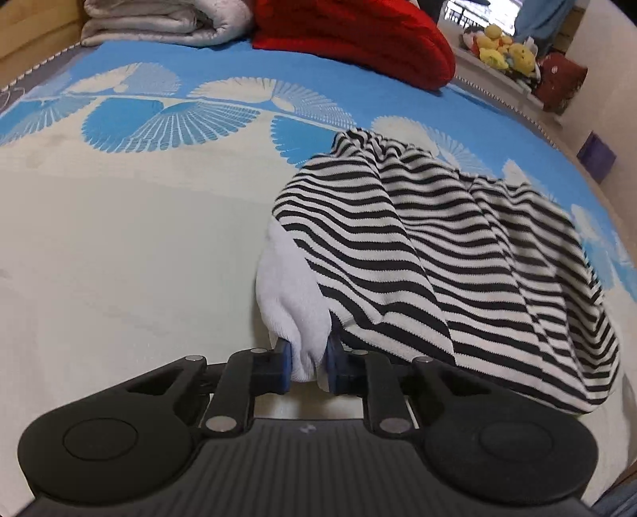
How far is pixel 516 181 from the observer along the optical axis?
0.497m

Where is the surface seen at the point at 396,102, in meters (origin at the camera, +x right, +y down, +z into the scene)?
(0.190, -0.365, 0.569)

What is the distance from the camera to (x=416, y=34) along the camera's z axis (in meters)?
0.546

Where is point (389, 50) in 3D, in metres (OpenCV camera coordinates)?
(0.209, -0.573, 0.614)

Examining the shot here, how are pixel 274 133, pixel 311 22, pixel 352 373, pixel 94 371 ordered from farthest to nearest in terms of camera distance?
1. pixel 311 22
2. pixel 274 133
3. pixel 94 371
4. pixel 352 373

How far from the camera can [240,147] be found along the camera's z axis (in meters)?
0.330

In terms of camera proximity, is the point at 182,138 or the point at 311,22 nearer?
the point at 182,138

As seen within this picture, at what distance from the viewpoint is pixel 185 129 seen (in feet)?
1.095

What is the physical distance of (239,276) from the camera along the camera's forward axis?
0.232 m

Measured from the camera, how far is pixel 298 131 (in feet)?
1.255

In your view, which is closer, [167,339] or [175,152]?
[167,339]

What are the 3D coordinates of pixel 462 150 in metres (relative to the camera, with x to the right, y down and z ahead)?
(0.306, -0.233, 0.508)

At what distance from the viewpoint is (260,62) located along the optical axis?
0.542m

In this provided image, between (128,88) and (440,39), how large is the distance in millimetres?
751

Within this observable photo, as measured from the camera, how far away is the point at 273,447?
5.2 centimetres

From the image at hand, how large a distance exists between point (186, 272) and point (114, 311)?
68mm

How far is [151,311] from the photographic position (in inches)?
7.72

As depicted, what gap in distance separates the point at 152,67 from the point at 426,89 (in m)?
0.735

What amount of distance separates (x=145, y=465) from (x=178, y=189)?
0.902ft

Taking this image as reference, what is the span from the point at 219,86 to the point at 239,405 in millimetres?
517

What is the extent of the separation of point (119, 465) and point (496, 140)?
2.897 ft

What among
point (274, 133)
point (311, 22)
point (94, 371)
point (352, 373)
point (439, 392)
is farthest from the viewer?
point (311, 22)

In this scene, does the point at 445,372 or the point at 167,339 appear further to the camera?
the point at 167,339
